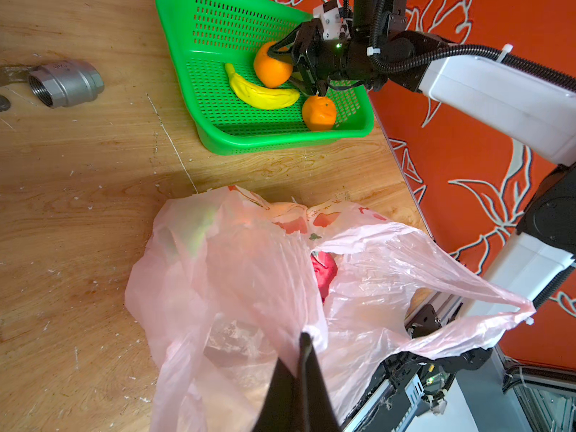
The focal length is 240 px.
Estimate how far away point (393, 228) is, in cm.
26.6
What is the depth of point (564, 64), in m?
0.46
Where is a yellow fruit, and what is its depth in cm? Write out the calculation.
Pixel: (265, 98)
Opposite edges: (229, 80), (291, 105)
Apparent size = √((291 − 229)² + (105 − 80)²) = 67 px
Real size ≈ 13.1 cm
Depth = focal length × real size ÷ apparent size = 240 × 13.1 ÷ 67 = 46.9 cm
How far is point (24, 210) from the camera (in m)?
0.27
